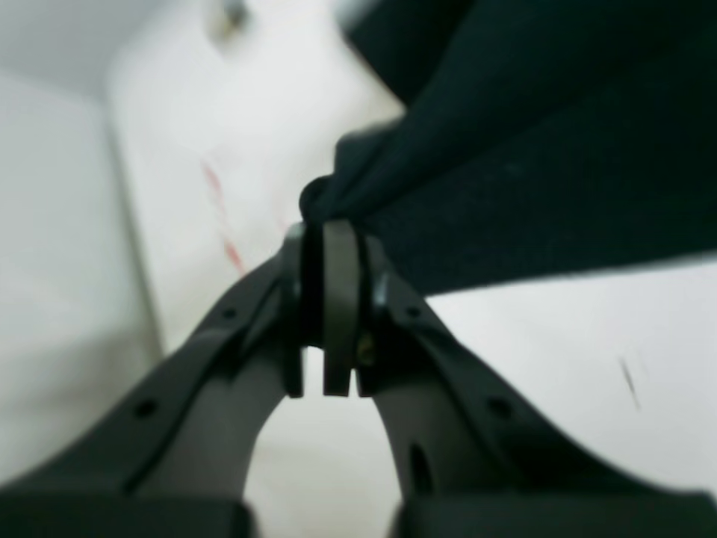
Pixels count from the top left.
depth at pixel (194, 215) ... 43.9 centimeters
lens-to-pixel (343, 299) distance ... 9.1 centimeters
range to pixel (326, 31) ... 36.5 centimeters
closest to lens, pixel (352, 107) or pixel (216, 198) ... pixel (352, 107)
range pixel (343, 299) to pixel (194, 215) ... 39.7 centimeters
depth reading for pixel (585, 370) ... 28.8 centimeters
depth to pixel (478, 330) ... 31.7 centimeters
